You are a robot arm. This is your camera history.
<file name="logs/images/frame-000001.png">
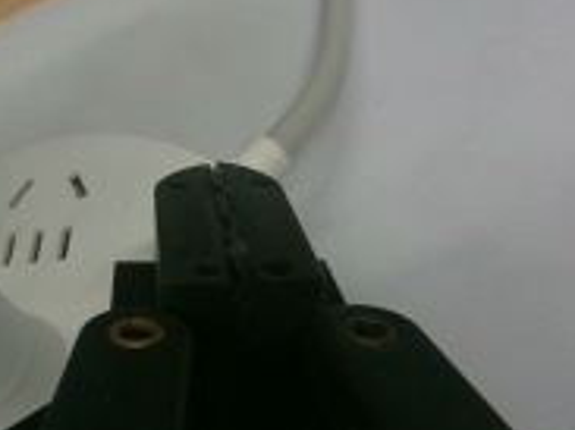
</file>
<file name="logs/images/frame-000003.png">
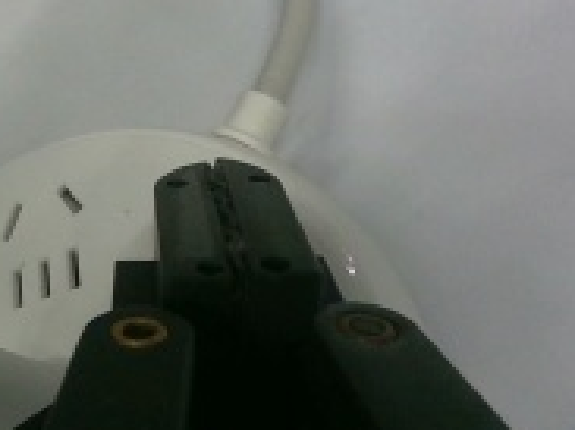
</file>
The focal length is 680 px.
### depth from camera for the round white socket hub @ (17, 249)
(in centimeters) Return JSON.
{"answer_cm": 12.6}

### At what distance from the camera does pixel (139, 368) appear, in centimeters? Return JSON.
{"answer_cm": 6.5}

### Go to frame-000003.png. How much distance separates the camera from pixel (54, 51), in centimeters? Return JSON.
{"answer_cm": 18.4}

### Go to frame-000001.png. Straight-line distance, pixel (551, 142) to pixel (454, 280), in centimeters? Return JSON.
{"answer_cm": 4.0}

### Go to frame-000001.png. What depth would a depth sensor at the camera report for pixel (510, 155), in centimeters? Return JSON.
{"answer_cm": 16.1}

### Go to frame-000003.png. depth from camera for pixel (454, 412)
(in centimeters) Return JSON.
{"answer_cm": 6.2}

